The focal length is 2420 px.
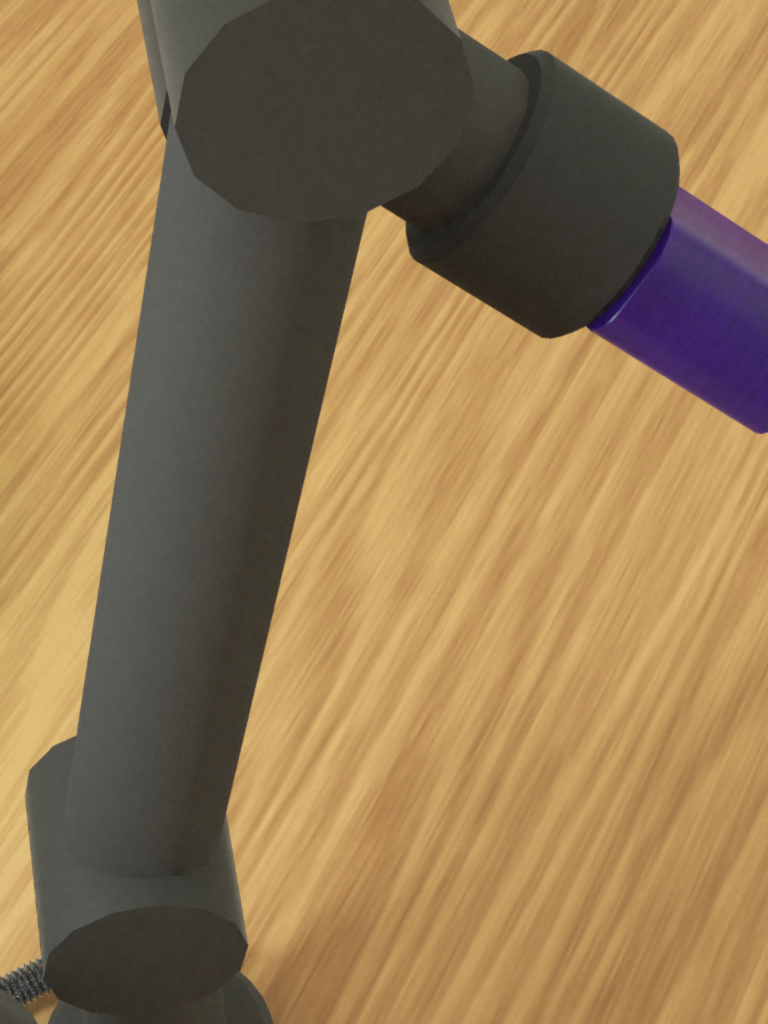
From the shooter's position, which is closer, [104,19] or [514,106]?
[514,106]

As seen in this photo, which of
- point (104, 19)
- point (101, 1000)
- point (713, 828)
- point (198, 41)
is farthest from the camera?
point (104, 19)

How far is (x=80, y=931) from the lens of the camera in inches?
31.53

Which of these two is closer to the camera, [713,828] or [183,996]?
[183,996]

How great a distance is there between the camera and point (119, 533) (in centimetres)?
70.2

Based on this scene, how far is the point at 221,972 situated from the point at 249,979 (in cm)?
16.6

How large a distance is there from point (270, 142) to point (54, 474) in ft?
2.093

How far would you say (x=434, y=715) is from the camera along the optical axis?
1088 mm

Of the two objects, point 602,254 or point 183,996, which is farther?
point 183,996

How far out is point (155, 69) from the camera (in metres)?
0.648

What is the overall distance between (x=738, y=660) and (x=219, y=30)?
63.1 cm

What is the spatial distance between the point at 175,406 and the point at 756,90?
2.628 feet

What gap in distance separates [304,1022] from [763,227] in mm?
532

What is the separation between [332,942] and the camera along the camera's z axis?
39.80 inches

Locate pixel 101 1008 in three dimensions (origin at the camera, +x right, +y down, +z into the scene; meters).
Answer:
(-0.098, 0.172, 0.840)

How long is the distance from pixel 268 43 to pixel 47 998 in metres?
0.557

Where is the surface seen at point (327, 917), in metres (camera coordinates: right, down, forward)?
(-0.024, 0.171, 1.019)

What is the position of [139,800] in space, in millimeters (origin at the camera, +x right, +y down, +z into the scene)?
(-78, 92, 774)

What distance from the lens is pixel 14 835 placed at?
104.5 centimetres

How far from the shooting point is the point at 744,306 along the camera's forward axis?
690 millimetres

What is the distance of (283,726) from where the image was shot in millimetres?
1083

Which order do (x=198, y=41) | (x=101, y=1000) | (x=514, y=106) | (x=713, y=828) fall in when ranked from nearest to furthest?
(x=198, y=41), (x=514, y=106), (x=101, y=1000), (x=713, y=828)

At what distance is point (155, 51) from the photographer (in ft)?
2.126
